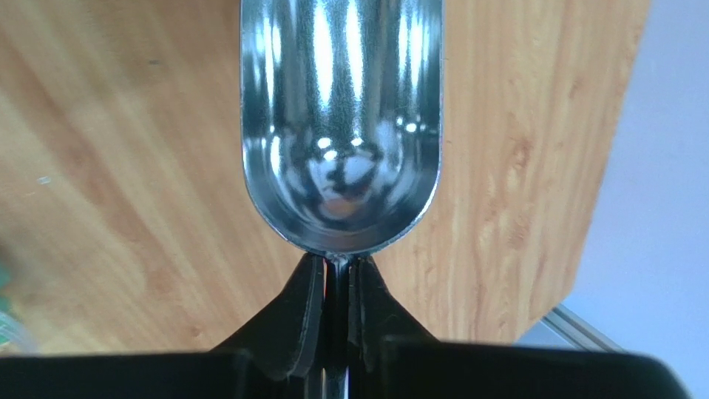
Is the gap between the camera and the metal scoop at (342, 109) smaller than 7.7cm? True or false?
false

Let me check the distance from the point at (653, 323) to the metal scoop at (342, 109). In cm, please. A rough figure will do. Use a full sentence.
The distance separating the point at (653, 323) and the metal scoop at (342, 109) is roughly 64cm.

Guess how far the point at (656, 215) is from the lens. In cm, please. A rough figure will do. Use a full sentence.
The picture puts the point at (656, 215) at a depth of 52cm.

Report the depth value at the point at (565, 239). In cm, please. A rough figure will do. Tell me briefly.
The point at (565, 239) lies at roughly 58cm from the camera.

